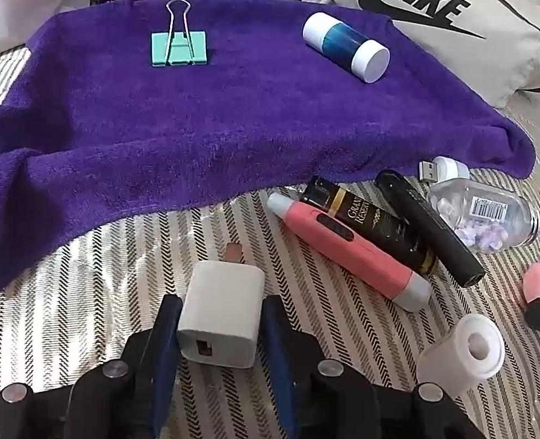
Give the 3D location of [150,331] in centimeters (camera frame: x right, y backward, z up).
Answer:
(-3.5, -9.3, -3.4)

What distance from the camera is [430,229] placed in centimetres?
15.4

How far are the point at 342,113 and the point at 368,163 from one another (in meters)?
0.063

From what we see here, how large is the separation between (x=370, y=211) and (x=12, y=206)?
16.3cm

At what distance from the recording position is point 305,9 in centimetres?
28.7

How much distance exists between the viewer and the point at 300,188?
0.174 meters

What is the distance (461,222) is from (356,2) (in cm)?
28.8

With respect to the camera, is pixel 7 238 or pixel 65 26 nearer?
pixel 7 238

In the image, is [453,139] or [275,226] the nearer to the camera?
[275,226]

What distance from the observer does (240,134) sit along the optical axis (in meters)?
0.140

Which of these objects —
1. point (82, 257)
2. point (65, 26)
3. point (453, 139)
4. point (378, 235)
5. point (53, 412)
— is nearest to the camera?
point (53, 412)

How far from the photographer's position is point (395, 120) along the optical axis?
0.771 feet

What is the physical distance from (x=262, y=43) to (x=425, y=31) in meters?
0.189

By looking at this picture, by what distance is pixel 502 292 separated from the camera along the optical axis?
16.4 centimetres

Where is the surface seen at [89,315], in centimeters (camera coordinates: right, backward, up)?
(-7.1, -11.7, -3.9)

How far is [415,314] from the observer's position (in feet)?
0.480

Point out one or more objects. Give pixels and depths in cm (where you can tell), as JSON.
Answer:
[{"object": "purple towel", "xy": [226, 123]}, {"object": "blue-and-white bottle", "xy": [347, 46], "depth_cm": 24.8}, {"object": "mint binder clip", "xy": [180, 46], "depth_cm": 22.3}]

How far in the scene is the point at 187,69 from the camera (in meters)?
0.225
